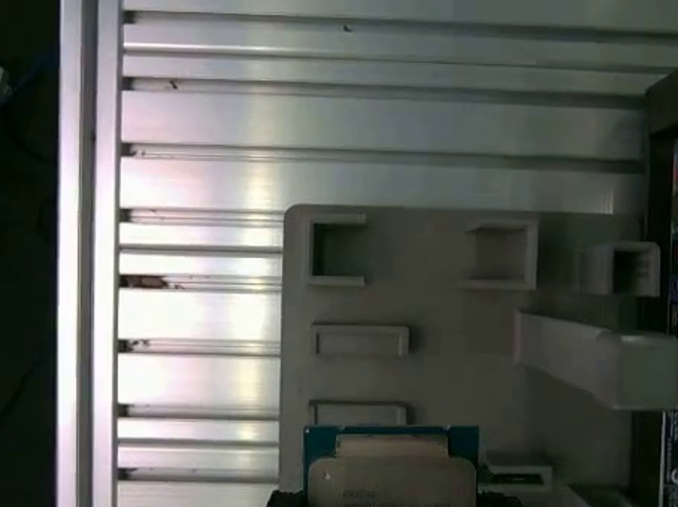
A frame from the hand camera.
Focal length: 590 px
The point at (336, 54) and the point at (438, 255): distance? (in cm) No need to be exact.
13 centimetres

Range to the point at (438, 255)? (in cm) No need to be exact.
35 centimetres

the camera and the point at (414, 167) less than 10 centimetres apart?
no

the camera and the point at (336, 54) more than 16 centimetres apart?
yes

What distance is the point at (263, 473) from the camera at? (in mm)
355 millimetres

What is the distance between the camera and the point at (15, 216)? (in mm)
1134 millimetres

